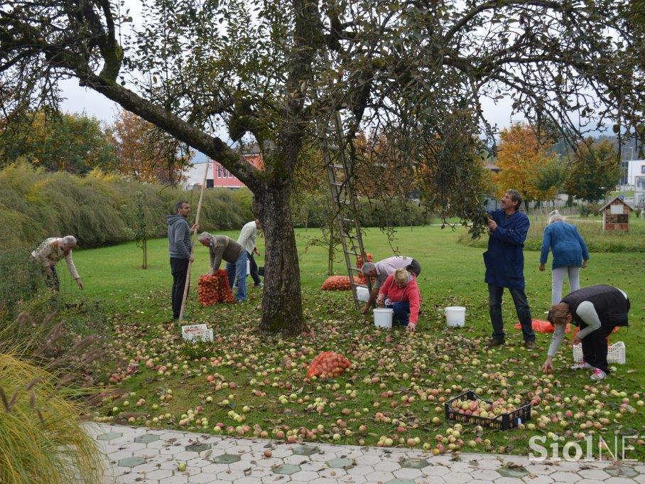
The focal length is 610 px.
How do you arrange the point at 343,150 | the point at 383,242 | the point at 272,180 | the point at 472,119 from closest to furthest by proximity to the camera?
the point at 472,119 < the point at 343,150 < the point at 272,180 < the point at 383,242

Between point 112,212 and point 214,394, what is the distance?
19272mm

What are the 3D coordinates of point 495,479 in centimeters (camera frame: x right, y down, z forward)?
(118, 162, 418)

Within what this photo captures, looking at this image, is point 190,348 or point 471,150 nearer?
point 471,150

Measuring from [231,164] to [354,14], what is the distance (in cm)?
267

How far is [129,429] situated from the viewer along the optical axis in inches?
214

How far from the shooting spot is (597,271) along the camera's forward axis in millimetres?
15429

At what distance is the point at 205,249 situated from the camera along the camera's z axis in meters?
25.3

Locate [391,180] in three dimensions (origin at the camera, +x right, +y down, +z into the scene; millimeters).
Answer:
(1016, -906, 9076)

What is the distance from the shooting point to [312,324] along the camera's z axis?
9.36 metres

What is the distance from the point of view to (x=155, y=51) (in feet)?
33.1

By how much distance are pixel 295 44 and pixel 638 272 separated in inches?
442

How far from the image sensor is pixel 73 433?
3.59 m

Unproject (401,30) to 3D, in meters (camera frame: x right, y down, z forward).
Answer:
(0.75, -1.98, 5.76)

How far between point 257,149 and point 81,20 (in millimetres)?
5576

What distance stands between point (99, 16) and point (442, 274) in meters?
10.2

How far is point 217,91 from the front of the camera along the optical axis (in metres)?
9.48

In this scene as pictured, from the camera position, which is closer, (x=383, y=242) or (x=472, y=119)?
(x=472, y=119)

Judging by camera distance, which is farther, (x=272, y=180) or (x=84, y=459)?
(x=272, y=180)

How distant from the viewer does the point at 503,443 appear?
4.82 meters

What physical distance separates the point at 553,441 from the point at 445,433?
84 cm

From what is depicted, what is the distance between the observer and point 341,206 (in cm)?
937

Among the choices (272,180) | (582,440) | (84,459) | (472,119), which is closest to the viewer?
(84,459)
